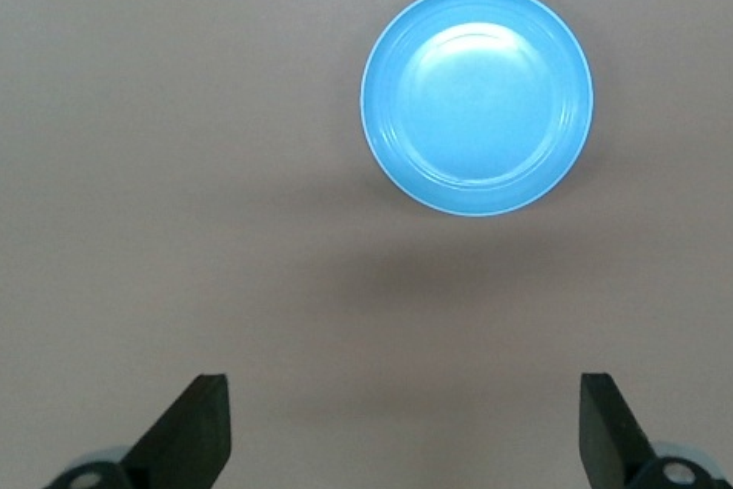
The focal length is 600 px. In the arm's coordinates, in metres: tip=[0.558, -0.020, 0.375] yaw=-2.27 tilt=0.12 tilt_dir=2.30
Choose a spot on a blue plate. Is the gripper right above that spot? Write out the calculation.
Blue plate: pixel (475, 86)
Where the gripper would land: (440, 144)
Offset right in the picture ~ 0.033 m
Offset up in the picture ~ 0.050 m
Picture right, in the arm's axes = (cos(yaw), sin(yaw)) = (cos(-2.27), sin(-2.27)) = (-0.644, -0.765)
Picture up, in the arm's axes = (-sin(yaw), cos(yaw)) = (0.765, -0.644)
Move = offset right * picture right + offset up * picture up = 0.033 * (-0.644, -0.765) + 0.050 * (0.765, -0.644) = (0.017, -0.057) m
Target = tip + move = (0.558, -0.020) + (0.017, -0.057) = (0.575, -0.077) m
Distance to move = sqrt(0.017**2 + (-0.057)**2) = 0.059 m
Lined up (within 0.02 m)? 0.059 >= 0.02, so no
